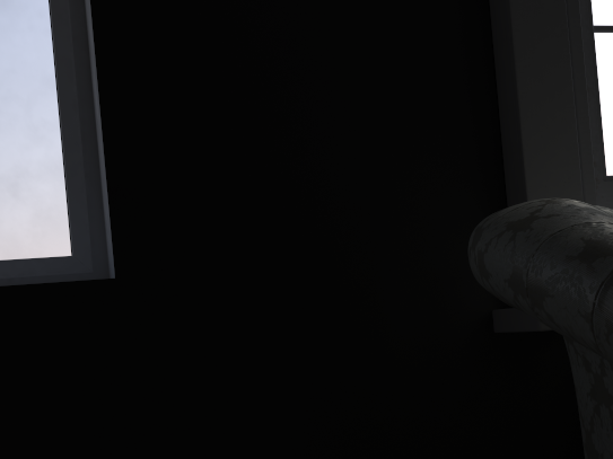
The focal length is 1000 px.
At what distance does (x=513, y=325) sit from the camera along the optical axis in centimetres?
276

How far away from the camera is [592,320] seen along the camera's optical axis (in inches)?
56.2

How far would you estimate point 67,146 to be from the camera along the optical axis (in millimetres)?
2967

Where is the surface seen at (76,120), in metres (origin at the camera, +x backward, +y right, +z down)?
(-2.98, -0.66, -0.31)

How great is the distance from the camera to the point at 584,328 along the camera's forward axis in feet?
4.79

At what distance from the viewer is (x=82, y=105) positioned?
9.82 ft

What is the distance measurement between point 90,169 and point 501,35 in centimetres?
125

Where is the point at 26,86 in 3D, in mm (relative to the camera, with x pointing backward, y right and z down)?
(-3003, -797, -405)

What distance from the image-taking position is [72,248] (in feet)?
9.64

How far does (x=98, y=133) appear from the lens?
113 inches

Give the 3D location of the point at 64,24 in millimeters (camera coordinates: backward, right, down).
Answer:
(-3005, -686, -582)

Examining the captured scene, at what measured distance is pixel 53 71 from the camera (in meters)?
3.03

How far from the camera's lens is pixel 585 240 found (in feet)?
5.09
